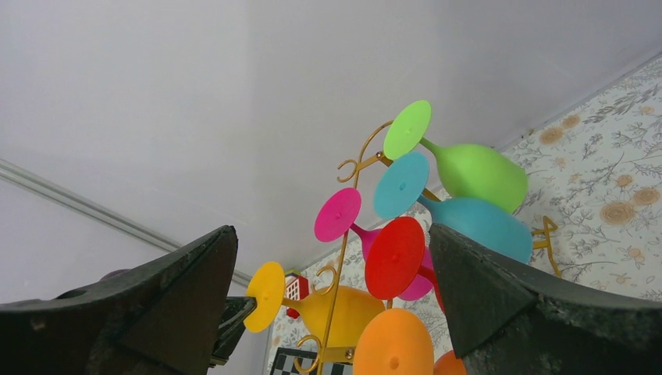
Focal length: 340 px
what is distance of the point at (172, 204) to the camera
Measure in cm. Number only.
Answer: 87.0
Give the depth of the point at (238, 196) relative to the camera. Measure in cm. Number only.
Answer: 84.6
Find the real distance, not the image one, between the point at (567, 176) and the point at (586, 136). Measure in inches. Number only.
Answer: 3.3
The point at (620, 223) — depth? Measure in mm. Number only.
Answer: 481
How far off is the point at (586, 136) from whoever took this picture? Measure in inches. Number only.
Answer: 23.1
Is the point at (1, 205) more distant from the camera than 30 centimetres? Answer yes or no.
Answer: Yes
